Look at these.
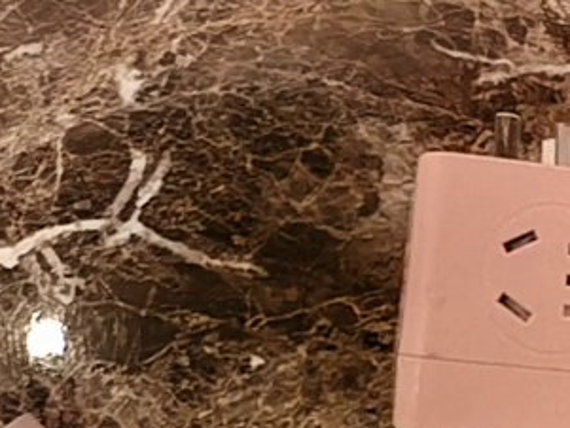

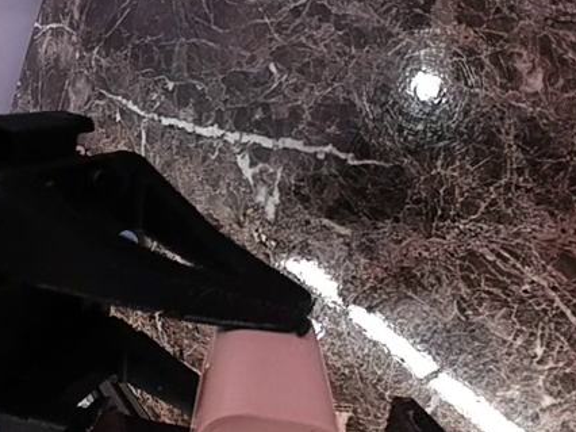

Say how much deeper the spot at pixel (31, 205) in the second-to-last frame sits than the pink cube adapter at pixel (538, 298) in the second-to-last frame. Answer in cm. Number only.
8.6
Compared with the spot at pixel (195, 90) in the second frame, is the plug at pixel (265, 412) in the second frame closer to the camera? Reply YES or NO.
YES
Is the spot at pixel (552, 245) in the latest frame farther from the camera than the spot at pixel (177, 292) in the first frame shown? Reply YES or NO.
NO
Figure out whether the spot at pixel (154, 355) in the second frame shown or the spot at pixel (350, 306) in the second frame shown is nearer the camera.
spot at pixel (154, 355) in the second frame shown
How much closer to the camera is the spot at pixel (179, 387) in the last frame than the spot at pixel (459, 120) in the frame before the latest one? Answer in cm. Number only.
5.0
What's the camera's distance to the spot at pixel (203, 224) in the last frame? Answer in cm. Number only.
12.5
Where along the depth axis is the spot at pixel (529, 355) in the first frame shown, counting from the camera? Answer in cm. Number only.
12.2
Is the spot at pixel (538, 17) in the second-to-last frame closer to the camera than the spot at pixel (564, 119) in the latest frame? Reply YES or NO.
NO
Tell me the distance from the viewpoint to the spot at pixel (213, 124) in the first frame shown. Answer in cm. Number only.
20.4
